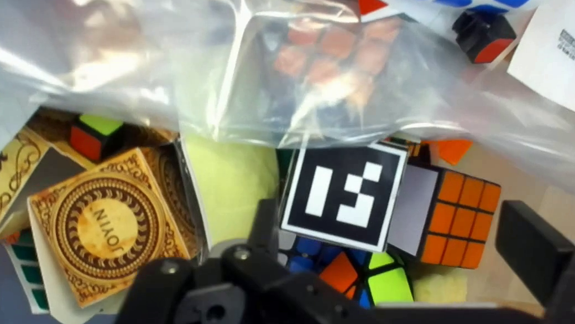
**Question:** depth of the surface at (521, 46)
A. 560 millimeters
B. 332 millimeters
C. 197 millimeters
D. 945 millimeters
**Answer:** C. 197 millimeters

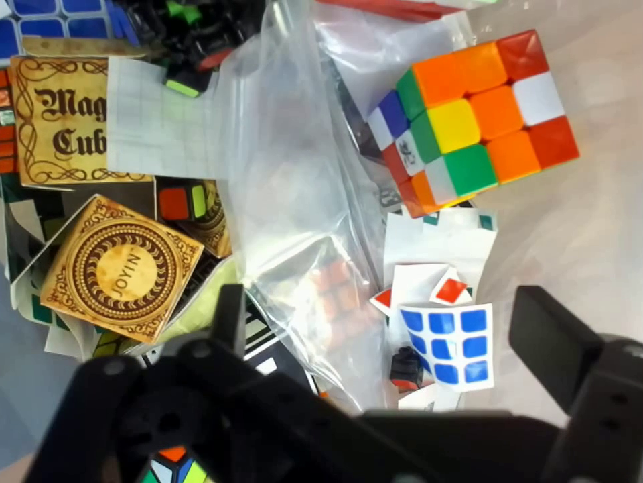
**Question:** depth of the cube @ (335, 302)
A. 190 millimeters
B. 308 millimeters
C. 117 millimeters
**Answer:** B. 308 millimeters

